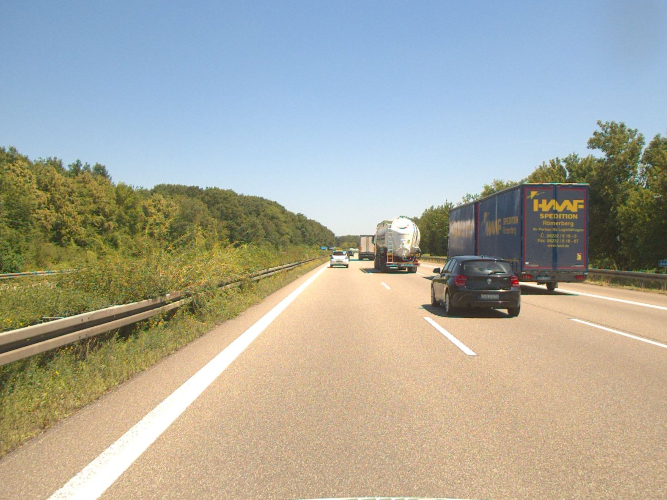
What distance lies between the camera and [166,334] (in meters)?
11.2

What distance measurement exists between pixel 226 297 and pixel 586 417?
36.2 ft

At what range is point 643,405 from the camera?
6.80 meters

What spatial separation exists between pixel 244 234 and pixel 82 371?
41.6 feet

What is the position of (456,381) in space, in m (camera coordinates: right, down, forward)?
(1.47, 1.50, 8.15)

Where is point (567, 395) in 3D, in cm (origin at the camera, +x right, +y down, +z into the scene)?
(254, 151, 734)

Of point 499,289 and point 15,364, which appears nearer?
point 15,364

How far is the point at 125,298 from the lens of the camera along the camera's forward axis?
10435mm

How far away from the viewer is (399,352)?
408 inches

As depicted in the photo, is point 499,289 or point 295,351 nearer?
point 295,351

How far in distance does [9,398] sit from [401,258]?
4291 centimetres

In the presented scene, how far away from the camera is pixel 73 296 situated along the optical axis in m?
9.19

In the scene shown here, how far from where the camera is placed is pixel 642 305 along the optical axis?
65.2 feet

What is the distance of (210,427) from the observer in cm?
603

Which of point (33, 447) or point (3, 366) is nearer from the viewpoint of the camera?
point (33, 447)

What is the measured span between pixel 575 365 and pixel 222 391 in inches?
189

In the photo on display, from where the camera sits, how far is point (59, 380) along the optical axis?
7417 mm

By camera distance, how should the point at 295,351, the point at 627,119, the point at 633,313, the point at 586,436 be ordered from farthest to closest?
the point at 627,119
the point at 633,313
the point at 295,351
the point at 586,436

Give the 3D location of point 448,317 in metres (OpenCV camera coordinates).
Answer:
(2.71, 1.51, 16.01)

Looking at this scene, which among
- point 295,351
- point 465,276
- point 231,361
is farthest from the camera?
point 465,276

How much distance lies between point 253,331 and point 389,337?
2613 mm

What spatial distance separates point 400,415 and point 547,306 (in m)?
14.1

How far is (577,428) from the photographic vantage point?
599 centimetres
